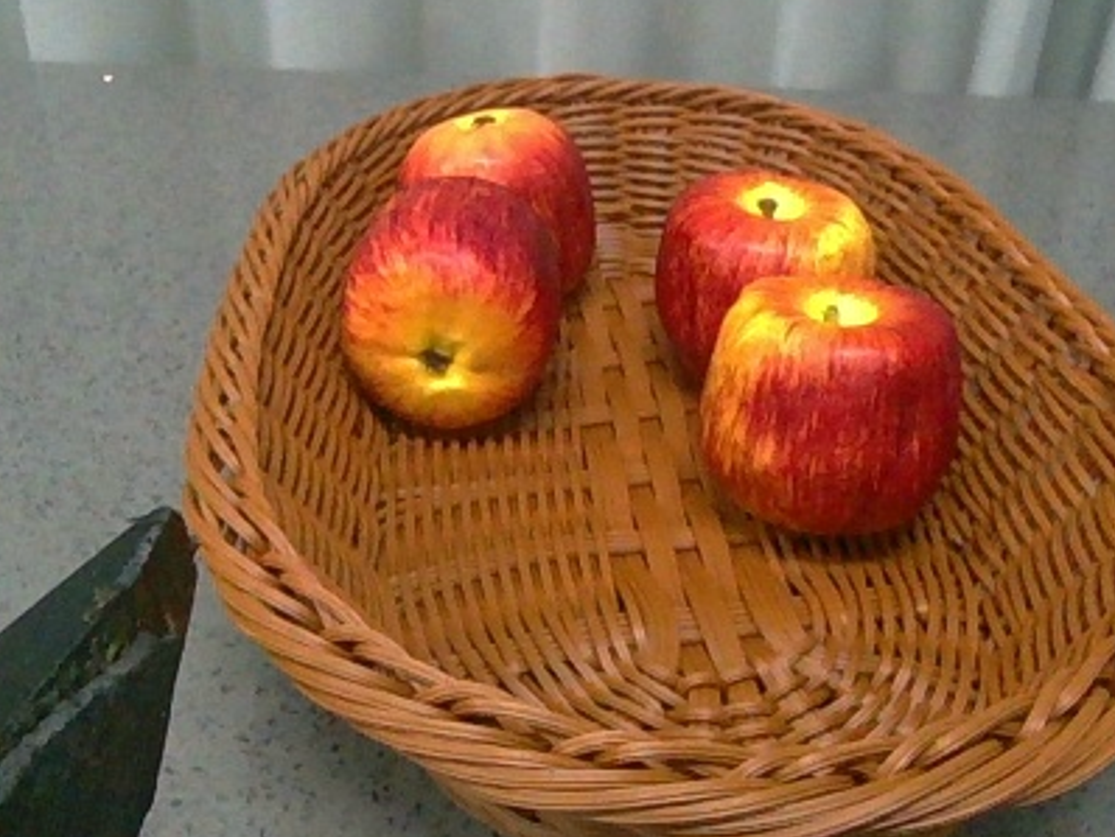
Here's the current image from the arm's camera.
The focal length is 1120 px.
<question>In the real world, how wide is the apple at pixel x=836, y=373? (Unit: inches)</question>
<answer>It's about 2.5 in across.</answer>
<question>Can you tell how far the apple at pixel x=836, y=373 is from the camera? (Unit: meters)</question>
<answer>Depth: 0.271 m.</answer>
